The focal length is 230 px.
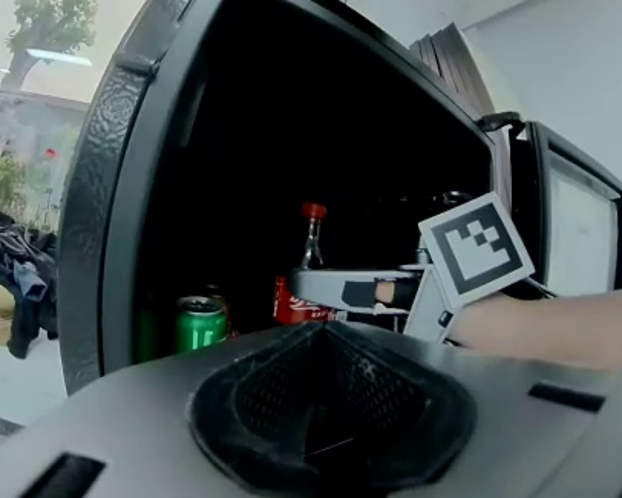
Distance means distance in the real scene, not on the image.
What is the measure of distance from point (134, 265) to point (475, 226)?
21.4 centimetres

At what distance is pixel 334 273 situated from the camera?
20.8 centimetres

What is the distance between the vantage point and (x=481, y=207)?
0.16 meters

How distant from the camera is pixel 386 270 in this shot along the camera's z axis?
0.635 feet

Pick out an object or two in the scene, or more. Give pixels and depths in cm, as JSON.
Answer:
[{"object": "dark fridge", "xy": [144, 147], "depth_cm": 7.7}, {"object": "bottle", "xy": [311, 242], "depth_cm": 24.6}]

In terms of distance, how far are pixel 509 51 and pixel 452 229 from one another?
1929 mm

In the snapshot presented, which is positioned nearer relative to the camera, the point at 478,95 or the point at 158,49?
the point at 158,49

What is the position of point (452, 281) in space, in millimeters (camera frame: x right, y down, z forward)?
(104, 26, 156)

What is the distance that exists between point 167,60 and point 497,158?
329 mm

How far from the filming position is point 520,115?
0.595ft

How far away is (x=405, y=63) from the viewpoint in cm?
13.7

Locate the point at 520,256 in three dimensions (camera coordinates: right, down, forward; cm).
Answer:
(15.6, 1.1, 13.8)

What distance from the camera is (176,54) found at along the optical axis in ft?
0.24

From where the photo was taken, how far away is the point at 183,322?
0.665 ft

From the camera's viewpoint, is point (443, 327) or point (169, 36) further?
point (443, 327)

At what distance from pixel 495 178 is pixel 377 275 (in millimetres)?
192

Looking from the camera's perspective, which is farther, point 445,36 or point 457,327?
point 445,36

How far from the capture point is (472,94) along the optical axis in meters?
0.51
